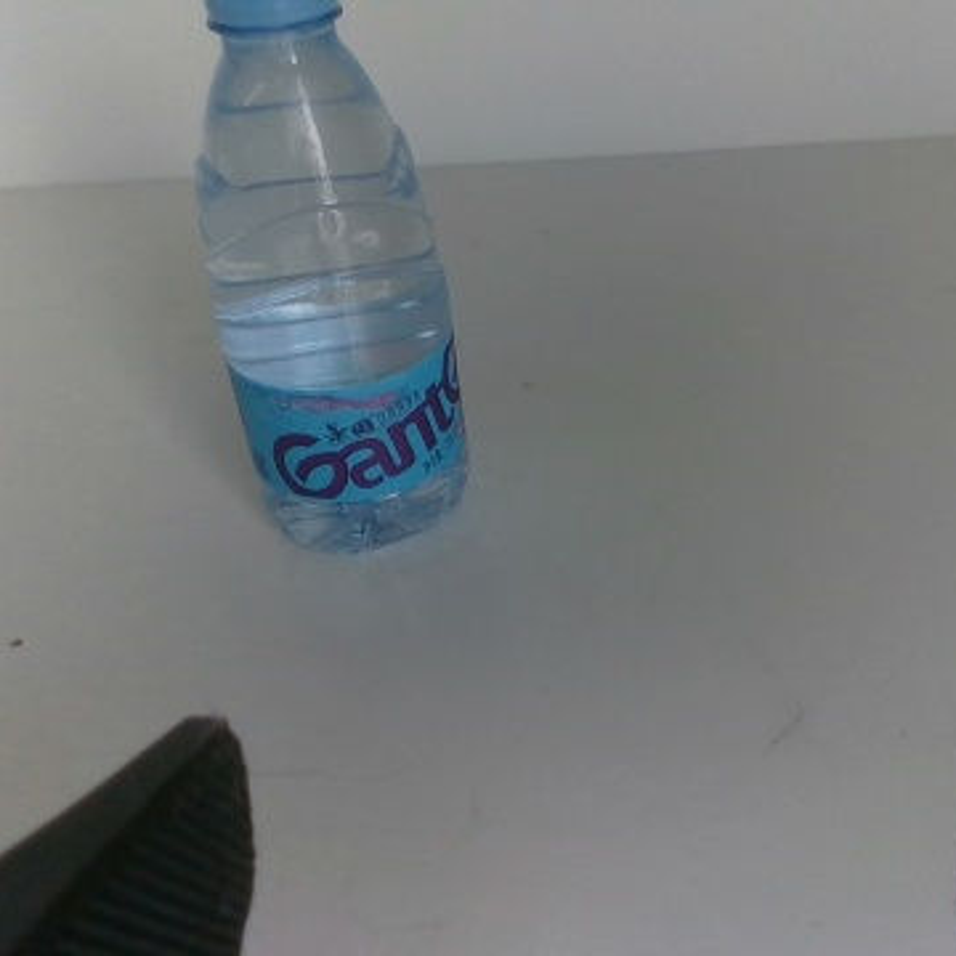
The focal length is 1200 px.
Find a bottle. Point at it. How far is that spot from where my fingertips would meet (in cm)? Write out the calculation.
Where the fingertips would meet: at (607, 807), depth ~ 11.9 cm
Bottle: at (327, 288), depth ~ 31.5 cm
Forward = object depth - fingertip depth = 31.5 - 11.9 = 19.6 cm
Right of the fingertips ~ -6.1 cm
Down from the fingertips ~ -8.3 cm
Total distance = sqrt(forward**2 + right**2 + down**2) = sqrt(19.6**2 + (-6.1)**2 + (-8.3)**2) = 22.1 cm
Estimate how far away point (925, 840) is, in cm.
26.6
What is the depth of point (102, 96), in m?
0.611
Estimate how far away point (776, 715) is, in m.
0.300
